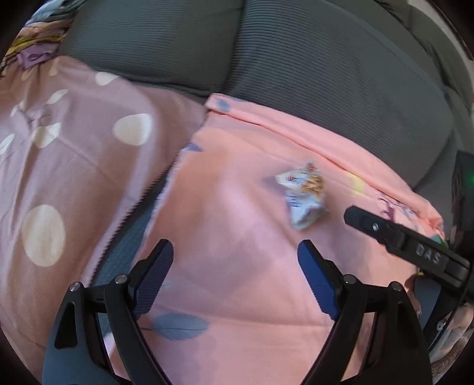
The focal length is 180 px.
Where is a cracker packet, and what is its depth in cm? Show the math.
Pixel: (305, 195)
Edge pixels: (296, 169), (314, 222)
Apparent size = sqrt((314 - 296)^2 + (222 - 169)^2) = 56 px
Physical size: about 6.7 cm
Depth = focal length * physical size / apparent size = 180 * 6.7 / 56 = 21.5 cm
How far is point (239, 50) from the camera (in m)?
0.288
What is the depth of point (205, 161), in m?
0.220
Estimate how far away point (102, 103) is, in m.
0.243
